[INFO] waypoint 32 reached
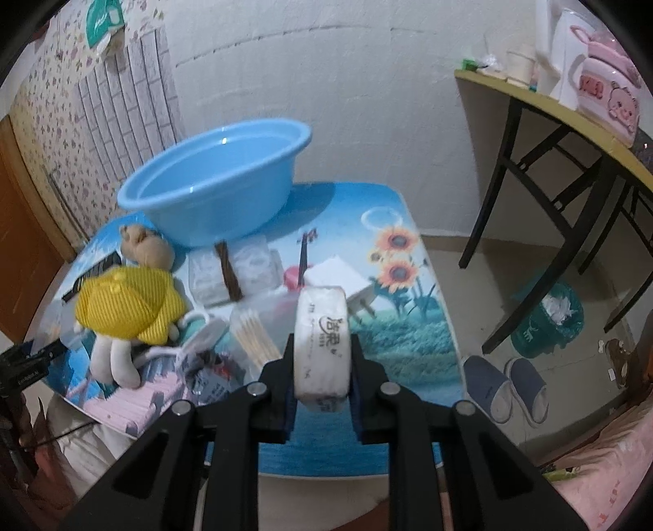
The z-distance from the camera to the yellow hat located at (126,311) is 6.1 inches.
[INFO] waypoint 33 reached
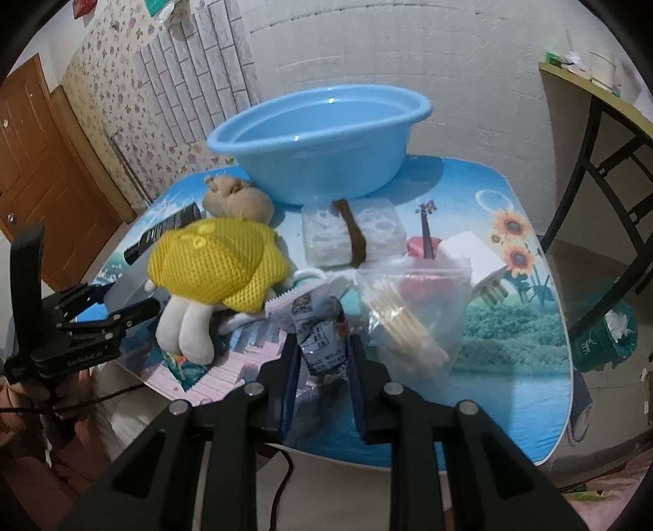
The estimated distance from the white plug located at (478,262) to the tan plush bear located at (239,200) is 8.4 inches.
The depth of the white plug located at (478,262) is 6.0 inches.
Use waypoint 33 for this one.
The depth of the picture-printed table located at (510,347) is 5.3 inches.
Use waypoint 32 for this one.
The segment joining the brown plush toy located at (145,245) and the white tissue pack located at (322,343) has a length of 9.5 inches.
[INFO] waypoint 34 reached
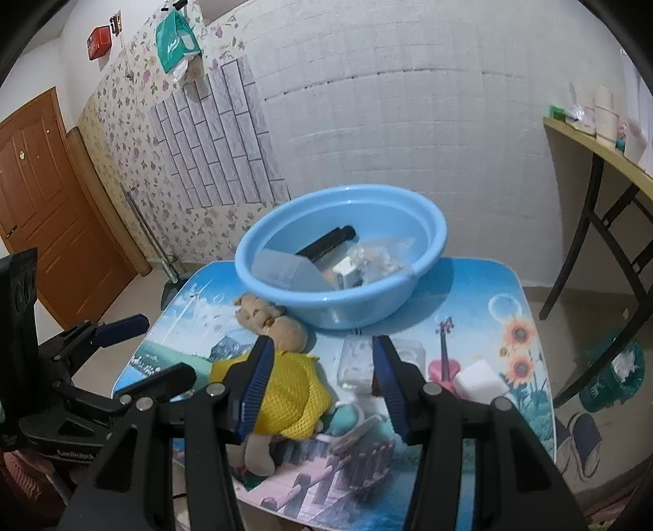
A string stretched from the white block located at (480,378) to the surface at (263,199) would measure 38.2 inches.
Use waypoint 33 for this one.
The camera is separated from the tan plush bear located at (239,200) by 8.8 inches.
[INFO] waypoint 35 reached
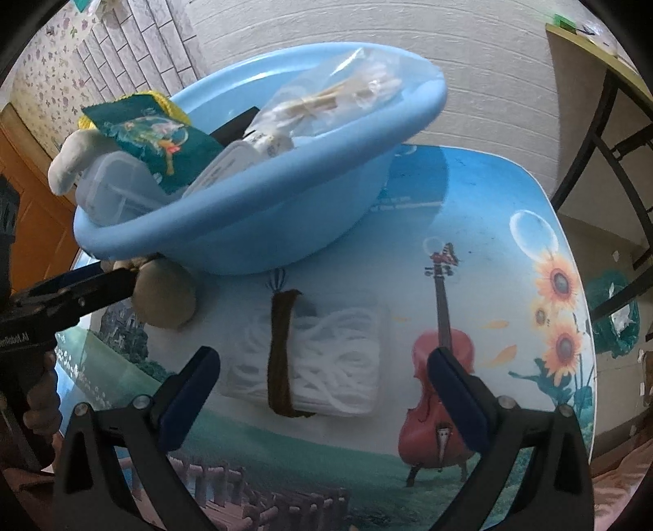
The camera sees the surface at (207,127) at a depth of 8.0 inches.
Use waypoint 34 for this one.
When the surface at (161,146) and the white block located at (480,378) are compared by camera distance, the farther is the surface at (161,146).
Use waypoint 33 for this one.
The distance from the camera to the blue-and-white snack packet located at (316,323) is 4.4 inches.
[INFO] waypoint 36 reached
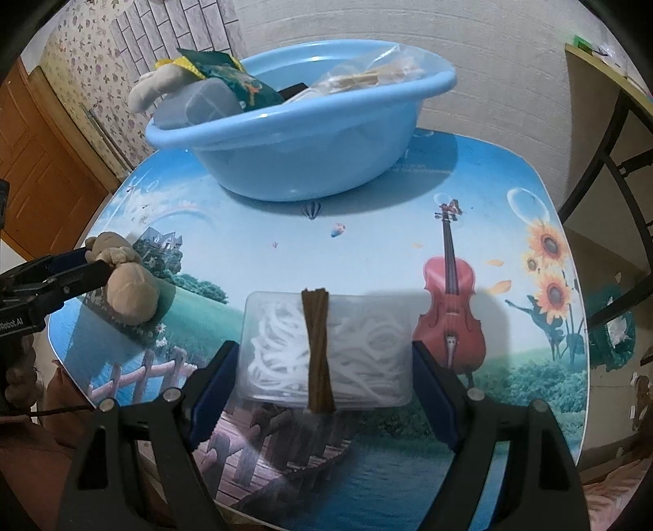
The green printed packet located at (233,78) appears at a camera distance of 4.3 inches.
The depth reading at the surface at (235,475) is 4.0 inches.
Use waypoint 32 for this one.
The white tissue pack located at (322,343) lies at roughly 3.8 inches from the camera.
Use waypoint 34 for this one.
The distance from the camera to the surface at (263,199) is 38.3 inches.
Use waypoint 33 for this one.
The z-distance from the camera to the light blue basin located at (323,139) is 6.3 inches.
